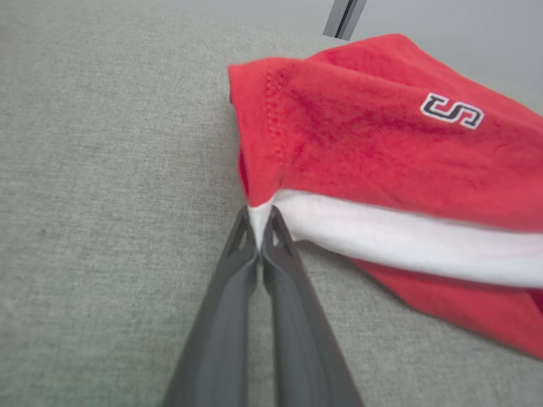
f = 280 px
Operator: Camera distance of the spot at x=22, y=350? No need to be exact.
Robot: 0.08 m.
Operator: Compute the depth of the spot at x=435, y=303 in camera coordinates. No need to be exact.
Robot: 0.11 m.
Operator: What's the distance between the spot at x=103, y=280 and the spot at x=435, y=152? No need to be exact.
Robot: 0.14 m.
